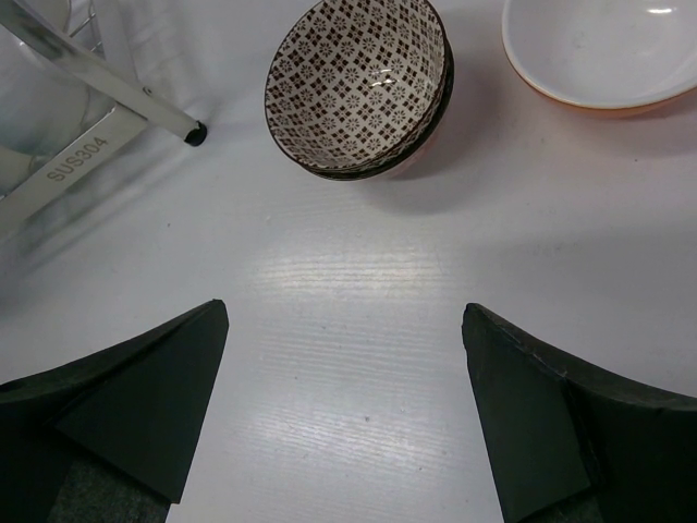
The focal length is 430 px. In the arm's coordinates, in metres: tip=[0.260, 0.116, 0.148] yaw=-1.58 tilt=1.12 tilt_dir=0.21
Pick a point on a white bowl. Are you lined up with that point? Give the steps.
White bowl: at (603, 55)
Where the gripper would land if lowered vertically: (442, 328)
Error right in the picture ~ 0.108 m
Error up in the picture ~ 0.161 m
Picture right, in the arm's axes = (cos(yaw), sin(yaw)) = (cos(-1.58), sin(-1.58)) = (-0.009, -1.000)
Picture up, in the arm's axes = (-sin(yaw), cos(yaw)) = (1.000, -0.009)
Move = error right * picture right + error up * picture up = 0.108 * (-0.009, -1.000) + 0.161 * (1.000, -0.009) = (0.160, -0.109) m
Target = tip + move = (0.260, 0.116) + (0.160, -0.109) = (0.420, 0.007) m
Distance to move = sqrt(0.160**2 + (-0.109)**2) = 0.194 m
Lined up (within 0.02 m)? 0.194 >= 0.02, so no
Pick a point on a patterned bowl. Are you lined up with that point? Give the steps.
Patterned bowl: at (356, 78)
Where the gripper would land if lowered vertically: (442, 328)
Error right in the picture ~ -0.046 m
Error up in the picture ~ 0.171 m
Picture right, in the arm's axes = (cos(yaw), sin(yaw)) = (cos(-1.58), sin(-1.58)) = (-0.009, -1.000)
Picture up, in the arm's axes = (-sin(yaw), cos(yaw)) = (1.000, -0.009)
Move = error right * picture right + error up * picture up = -0.046 * (-0.009, -1.000) + 0.171 * (1.000, -0.009) = (0.171, 0.044) m
Target = tip + move = (0.260, 0.116) + (0.171, 0.044) = (0.431, 0.160) m
Distance to move = sqrt(0.171**2 + 0.044**2) = 0.177 m
Lined up (within 0.02 m)? 0.177 >= 0.02, so no
